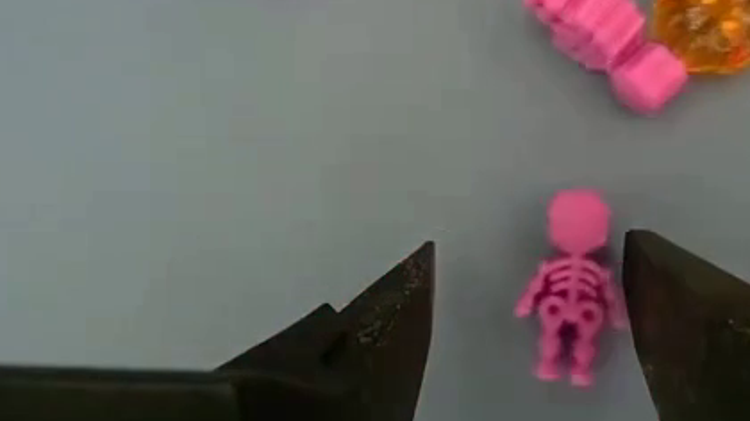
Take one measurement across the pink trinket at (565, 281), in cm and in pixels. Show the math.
Physical span ~ 3.3 cm
Opposite edges: (552, 200), (582, 386)
Span in pixels = sqrt((582 - 552)**2 + (386 - 200)**2) = 188 px
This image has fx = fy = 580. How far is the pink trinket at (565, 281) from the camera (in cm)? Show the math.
Distance = focal length * physical span / span in pixels = 580 * 3.3 / 188 = 10.2 cm
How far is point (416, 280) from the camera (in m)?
0.084
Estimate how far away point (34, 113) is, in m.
0.133
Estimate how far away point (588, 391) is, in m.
0.111
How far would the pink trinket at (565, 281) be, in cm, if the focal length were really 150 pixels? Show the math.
Distance = focal length * physical span / span in pixels = 150 * 3.3 / 188 = 2.6 cm
